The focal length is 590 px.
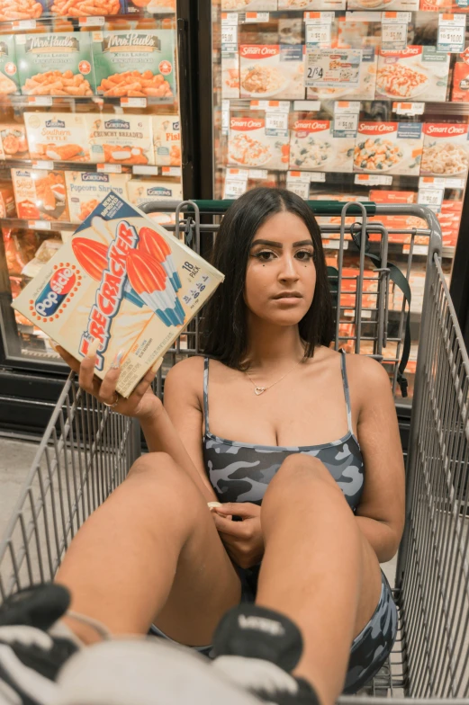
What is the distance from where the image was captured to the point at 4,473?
2494 millimetres

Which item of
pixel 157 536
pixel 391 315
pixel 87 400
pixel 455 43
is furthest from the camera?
pixel 391 315

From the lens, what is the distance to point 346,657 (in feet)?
2.29

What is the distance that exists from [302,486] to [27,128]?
242cm

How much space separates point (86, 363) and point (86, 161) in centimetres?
198

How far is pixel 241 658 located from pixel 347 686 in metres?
0.69

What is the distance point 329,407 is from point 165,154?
175cm

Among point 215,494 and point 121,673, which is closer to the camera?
point 121,673

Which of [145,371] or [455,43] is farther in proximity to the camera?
[455,43]

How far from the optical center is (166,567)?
0.81 meters

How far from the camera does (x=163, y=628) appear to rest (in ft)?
3.46

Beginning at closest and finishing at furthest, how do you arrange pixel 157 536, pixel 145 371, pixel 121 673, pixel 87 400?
pixel 121 673 → pixel 157 536 → pixel 145 371 → pixel 87 400

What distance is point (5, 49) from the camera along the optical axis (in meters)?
2.56

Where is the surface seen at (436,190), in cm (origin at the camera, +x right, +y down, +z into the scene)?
(82, -66, 239)

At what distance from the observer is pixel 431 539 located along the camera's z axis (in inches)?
44.8

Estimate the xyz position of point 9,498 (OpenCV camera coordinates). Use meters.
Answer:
(-0.89, 0.58, 2.33)

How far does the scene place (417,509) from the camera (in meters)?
1.34

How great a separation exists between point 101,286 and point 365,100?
5.78 feet

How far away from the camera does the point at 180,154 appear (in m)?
2.52

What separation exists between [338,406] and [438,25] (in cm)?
167

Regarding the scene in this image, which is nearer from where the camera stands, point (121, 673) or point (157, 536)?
point (121, 673)

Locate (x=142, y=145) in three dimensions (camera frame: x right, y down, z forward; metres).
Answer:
(-0.40, -0.91, 2.60)

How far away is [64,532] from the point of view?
1.15 metres
